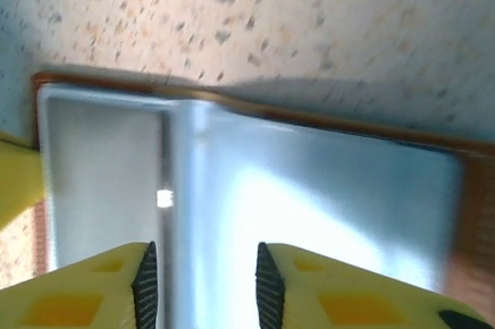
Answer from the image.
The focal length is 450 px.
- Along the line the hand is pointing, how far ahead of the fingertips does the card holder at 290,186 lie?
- About 3.4 centimetres.
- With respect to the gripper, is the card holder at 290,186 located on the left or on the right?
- Right.
